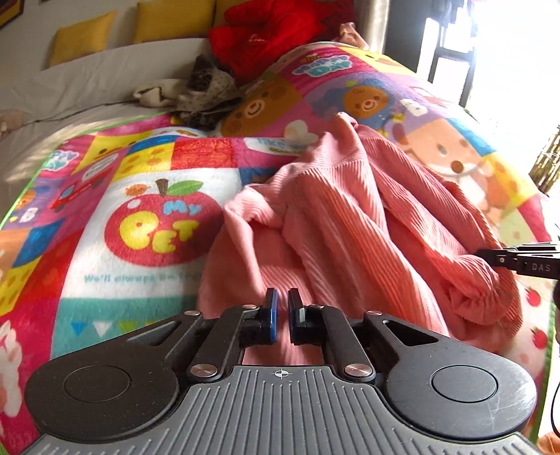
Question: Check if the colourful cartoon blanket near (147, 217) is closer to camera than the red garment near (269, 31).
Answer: yes

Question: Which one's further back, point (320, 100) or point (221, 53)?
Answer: Point (221, 53), it's more distant.

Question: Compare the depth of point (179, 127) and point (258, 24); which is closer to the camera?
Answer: point (179, 127)

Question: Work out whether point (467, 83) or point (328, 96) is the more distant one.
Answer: Point (467, 83) is the farther one.

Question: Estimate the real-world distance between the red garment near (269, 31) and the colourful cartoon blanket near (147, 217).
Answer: That's roughly 868 mm.

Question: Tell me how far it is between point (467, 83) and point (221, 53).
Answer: My estimate is 2637 mm.

